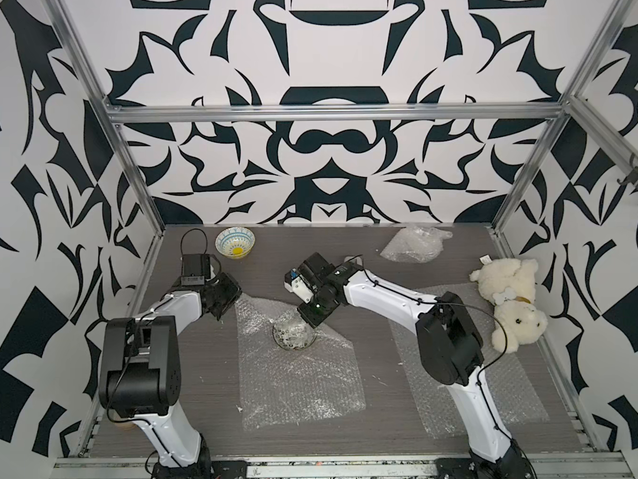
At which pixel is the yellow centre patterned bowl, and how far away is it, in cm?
(236, 242), 116.0 cm
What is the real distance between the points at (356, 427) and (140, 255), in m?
0.845
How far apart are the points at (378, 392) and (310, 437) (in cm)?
19.5
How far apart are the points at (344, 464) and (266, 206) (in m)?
0.797
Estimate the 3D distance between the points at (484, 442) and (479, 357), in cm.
16.7
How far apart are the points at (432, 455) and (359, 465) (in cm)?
16.3
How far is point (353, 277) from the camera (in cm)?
70.5
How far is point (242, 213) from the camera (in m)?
1.236
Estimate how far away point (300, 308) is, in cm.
85.6
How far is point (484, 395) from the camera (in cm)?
60.6
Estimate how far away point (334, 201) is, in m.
1.194
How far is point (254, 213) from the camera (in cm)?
123.6
